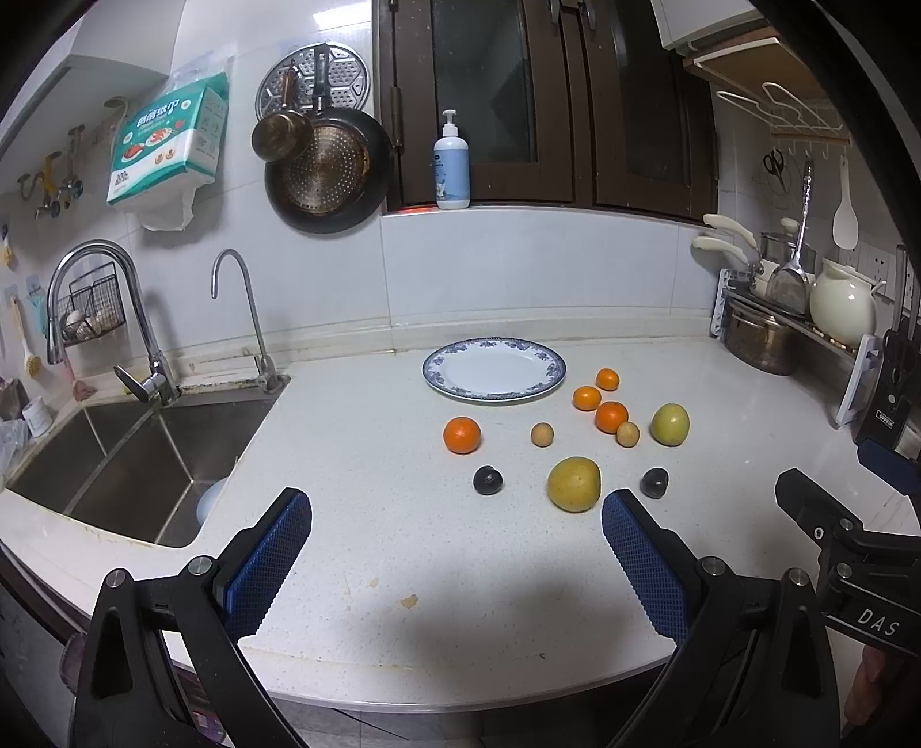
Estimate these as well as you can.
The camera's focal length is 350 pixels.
If the small dark fruit at (x=487, y=479) stays put, does the blue-rimmed plate at (x=481, y=370) need a nudge closer to the camera or farther from the camera to meet it?
A. farther
B. closer
Answer:
B. closer
Is the orange at (x=461, y=435) small enough across to fit between gripper fingers set to 86mm?
A. No
B. Yes
Answer:
B. Yes
Along the camera's depth axis, is the orange at (x=461, y=435) closer or farther than the blue-rimmed plate at (x=481, y=370)?
A. farther
B. closer
Answer:
B. closer
